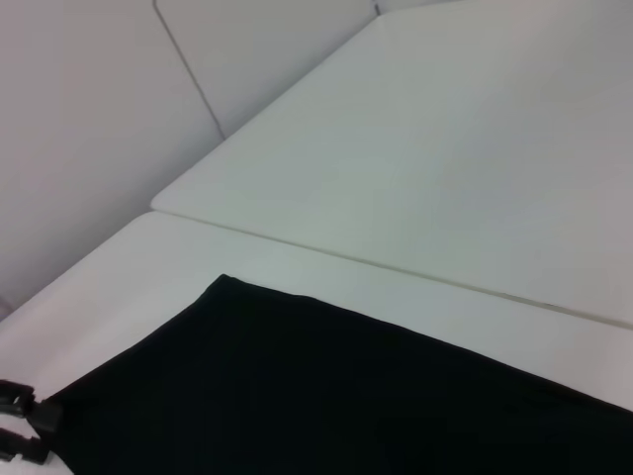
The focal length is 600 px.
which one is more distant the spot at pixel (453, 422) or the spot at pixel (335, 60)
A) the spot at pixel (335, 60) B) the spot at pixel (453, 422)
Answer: A)
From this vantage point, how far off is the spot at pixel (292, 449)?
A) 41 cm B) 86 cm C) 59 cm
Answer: A)
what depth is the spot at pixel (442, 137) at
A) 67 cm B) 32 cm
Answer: A)
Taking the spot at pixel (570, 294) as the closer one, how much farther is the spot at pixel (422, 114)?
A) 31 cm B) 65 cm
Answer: A)
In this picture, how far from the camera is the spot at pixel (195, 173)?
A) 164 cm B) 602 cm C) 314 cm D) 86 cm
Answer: D)
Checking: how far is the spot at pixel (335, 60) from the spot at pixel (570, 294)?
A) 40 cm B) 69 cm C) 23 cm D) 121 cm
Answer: B)
